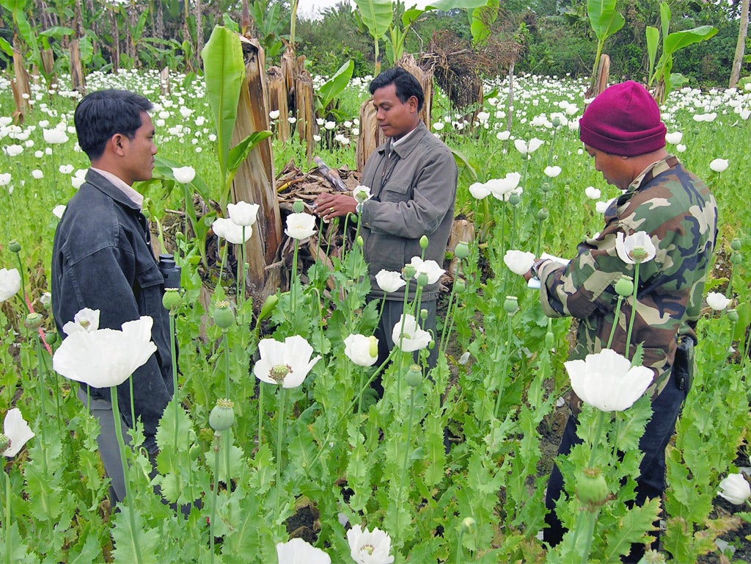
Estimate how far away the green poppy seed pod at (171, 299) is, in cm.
137.8
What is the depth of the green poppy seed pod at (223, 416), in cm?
107.3
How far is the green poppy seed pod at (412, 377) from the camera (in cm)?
150.2
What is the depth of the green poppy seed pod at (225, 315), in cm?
133.7
